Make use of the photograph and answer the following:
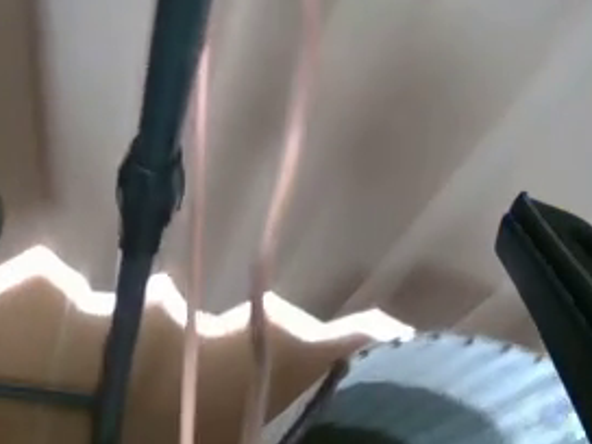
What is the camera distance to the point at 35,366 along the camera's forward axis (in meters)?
0.978

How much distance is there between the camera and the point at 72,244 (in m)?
1.019

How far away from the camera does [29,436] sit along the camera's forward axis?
3.092ft

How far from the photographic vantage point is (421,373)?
82.6 cm

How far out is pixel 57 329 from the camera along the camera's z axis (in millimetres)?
1007

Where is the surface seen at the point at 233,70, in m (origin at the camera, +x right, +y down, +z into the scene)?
(-0.066, -0.153, 0.723)

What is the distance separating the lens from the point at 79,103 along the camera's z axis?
746 mm

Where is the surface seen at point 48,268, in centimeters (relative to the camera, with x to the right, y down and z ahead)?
(-37.6, 7.1, 103.0)

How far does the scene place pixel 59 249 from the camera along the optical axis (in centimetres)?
103.2

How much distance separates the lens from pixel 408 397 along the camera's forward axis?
0.898 meters

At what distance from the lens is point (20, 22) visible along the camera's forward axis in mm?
631
